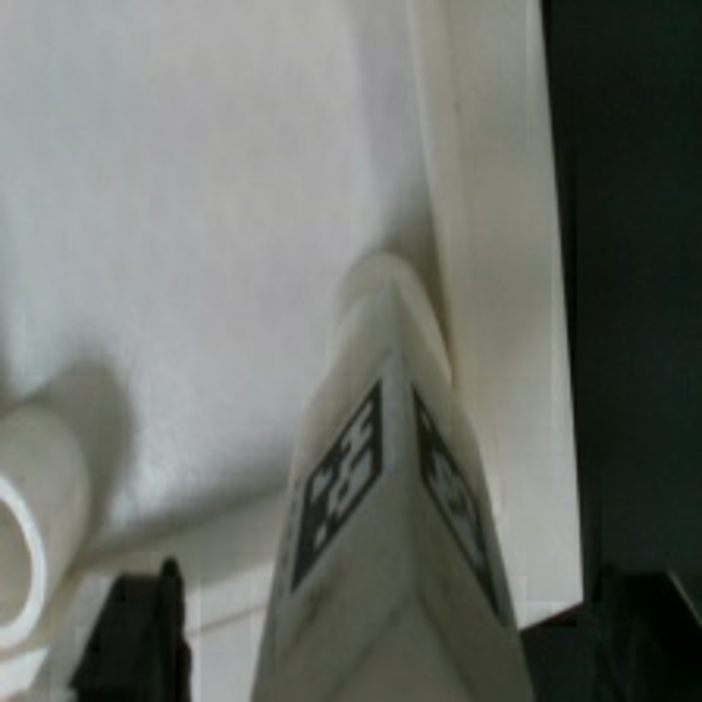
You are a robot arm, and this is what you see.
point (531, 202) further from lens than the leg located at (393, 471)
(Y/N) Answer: Y.
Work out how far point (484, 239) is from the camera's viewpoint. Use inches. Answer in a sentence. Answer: Point (484, 239) is at a depth of 4.8 inches.
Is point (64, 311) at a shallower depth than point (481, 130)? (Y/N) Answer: N.
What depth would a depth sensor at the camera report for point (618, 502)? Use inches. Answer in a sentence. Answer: Point (618, 502) is at a depth of 6.4 inches.
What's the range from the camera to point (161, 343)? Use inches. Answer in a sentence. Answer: As far as I can tell, point (161, 343) is 6.1 inches from the camera.
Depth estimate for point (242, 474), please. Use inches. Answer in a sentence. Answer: Point (242, 474) appears at a camera distance of 6.3 inches.
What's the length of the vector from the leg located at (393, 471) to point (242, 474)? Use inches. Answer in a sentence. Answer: Measured in 3D, the distance from the leg located at (393, 471) to point (242, 474) is 3.8 inches.
